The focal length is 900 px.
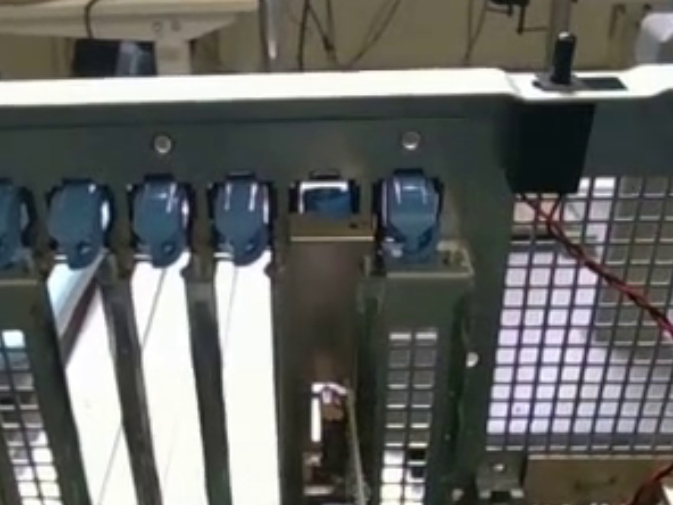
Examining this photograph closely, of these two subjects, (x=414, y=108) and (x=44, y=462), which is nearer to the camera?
(x=414, y=108)

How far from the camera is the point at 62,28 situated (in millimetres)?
1539

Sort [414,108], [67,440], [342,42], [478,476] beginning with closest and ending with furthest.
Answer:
[414,108] < [67,440] < [478,476] < [342,42]

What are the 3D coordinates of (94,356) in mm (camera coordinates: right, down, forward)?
(-109, 47, 395)

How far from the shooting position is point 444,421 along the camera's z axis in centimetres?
23.5

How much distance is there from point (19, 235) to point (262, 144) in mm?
63

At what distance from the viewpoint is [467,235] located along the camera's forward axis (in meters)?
0.224

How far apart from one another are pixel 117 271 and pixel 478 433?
0.113m

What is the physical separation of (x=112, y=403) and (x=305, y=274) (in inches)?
7.16

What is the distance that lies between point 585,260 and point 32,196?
0.133 meters

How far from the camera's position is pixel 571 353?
24.9 cm

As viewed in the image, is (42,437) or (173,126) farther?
(42,437)

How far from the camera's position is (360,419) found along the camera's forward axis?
0.759 ft

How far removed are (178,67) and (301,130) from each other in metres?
1.417

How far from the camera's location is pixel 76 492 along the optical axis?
24.2 cm

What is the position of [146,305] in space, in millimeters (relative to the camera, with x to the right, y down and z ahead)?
(-94, 26, 436)

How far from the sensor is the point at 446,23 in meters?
2.691

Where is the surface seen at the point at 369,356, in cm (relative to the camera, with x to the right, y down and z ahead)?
(0.8, 2.6, 22.2)

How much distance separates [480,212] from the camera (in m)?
0.221

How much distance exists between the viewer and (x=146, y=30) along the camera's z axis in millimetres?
1542

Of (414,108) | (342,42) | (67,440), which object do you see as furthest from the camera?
(342,42)

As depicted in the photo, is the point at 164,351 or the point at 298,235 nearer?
the point at 298,235

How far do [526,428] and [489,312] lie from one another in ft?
0.147
